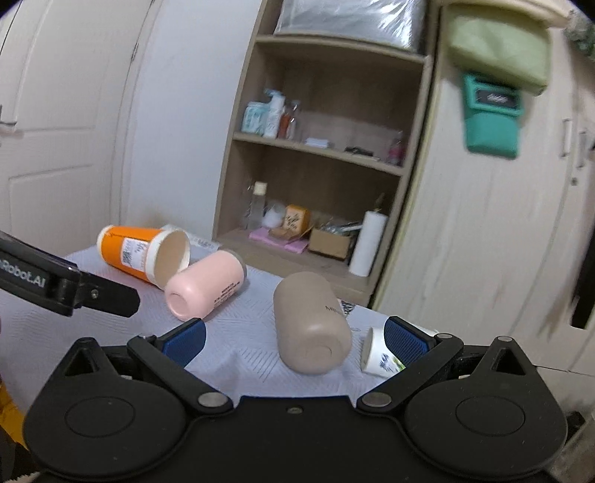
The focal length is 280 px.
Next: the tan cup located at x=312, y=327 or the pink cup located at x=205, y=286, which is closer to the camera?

Pretty sure it's the tan cup.

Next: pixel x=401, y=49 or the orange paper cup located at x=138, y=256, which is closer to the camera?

Pretty sure it's the orange paper cup located at x=138, y=256.

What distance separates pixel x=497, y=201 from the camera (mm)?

Approximately 487 millimeters.

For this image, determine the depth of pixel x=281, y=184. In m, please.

The camera is 0.983 meters from pixel x=281, y=184.

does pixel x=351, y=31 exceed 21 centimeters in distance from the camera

yes

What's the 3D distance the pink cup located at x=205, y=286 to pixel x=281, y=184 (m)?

Looks like 0.747 meters.

